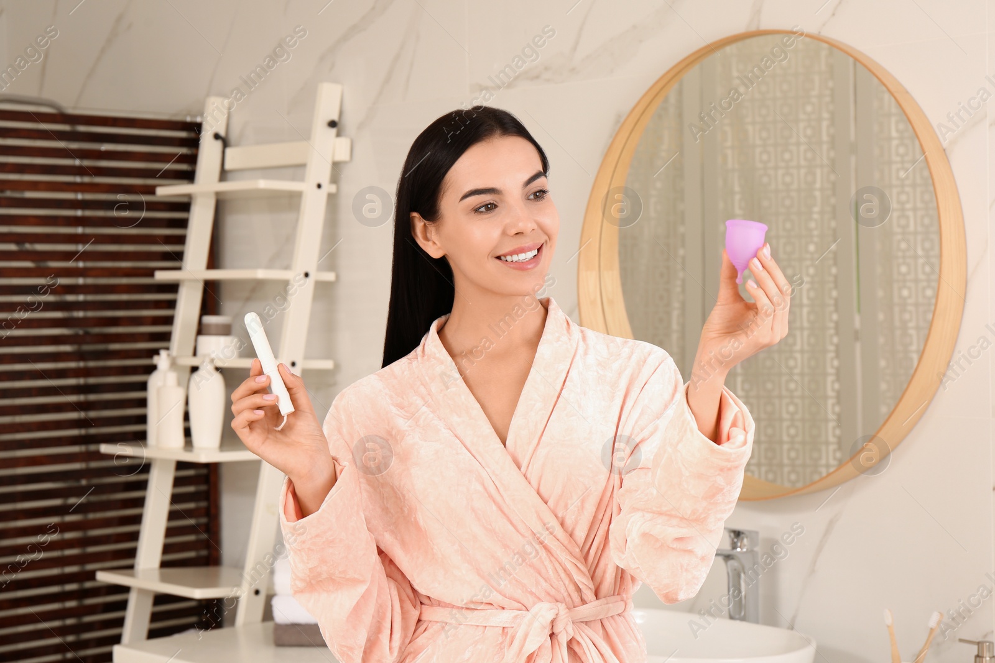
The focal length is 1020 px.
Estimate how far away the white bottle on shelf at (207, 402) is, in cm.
219.9
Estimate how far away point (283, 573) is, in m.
1.964
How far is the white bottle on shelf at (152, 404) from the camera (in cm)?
224.0
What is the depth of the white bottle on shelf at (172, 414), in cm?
223.6
